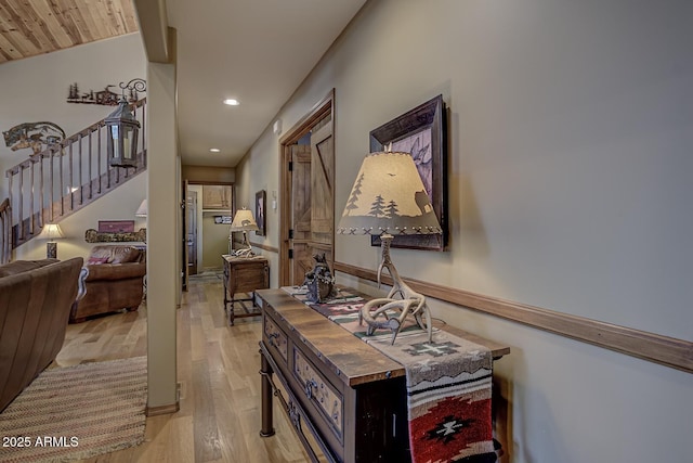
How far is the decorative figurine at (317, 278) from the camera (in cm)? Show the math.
Endpoints: (314, 255), (327, 299)
Physical size ≈ 22.2 cm
Size in the image = √((327 - 314)² + (299 - 255)²) = 46 px
Focal length ≈ 370 px
Distance = focal length · physical size / size in the image = 370 · 22.2 / 46 = 178.6 cm
